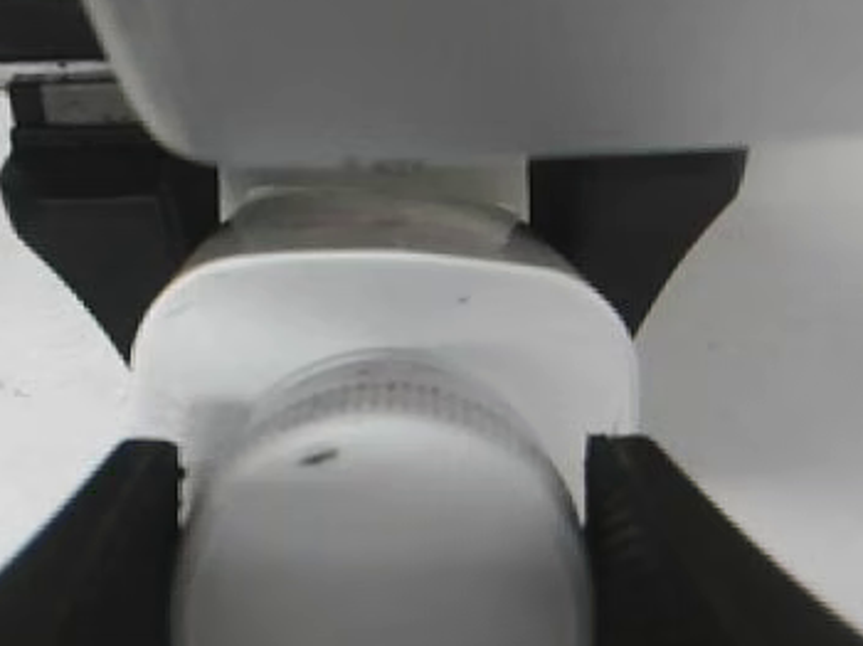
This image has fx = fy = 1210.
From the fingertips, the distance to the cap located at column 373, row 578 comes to 1.8 cm.
